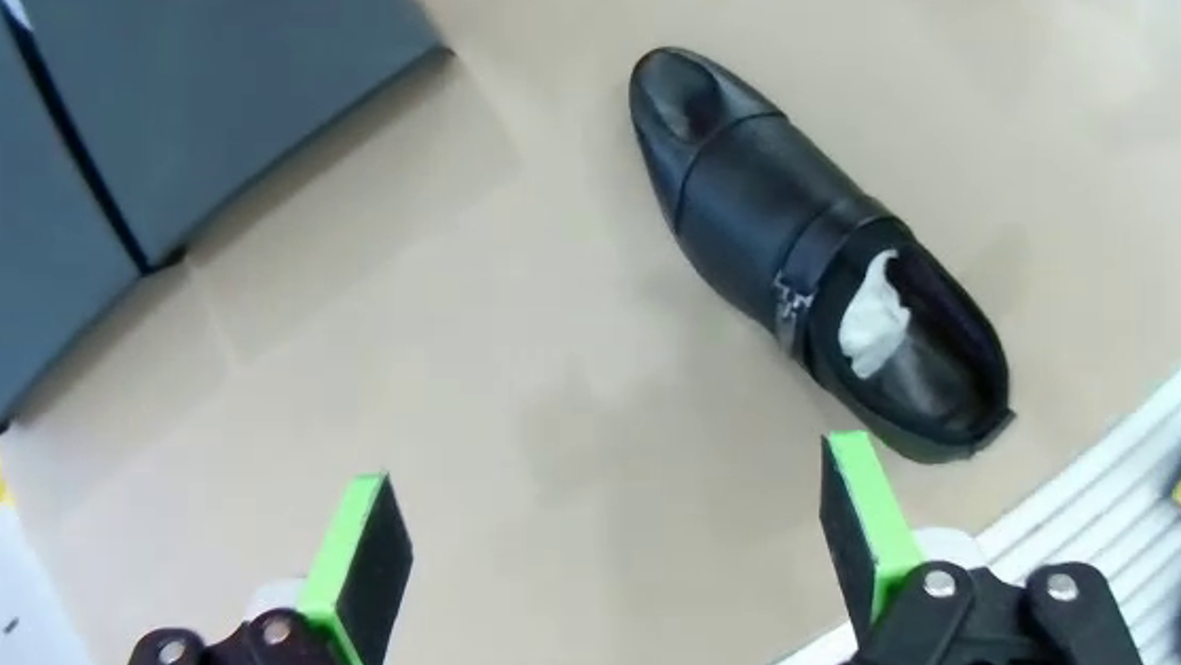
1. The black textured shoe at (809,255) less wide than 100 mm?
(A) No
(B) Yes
B
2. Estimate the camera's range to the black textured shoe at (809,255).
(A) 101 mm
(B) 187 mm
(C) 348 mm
C
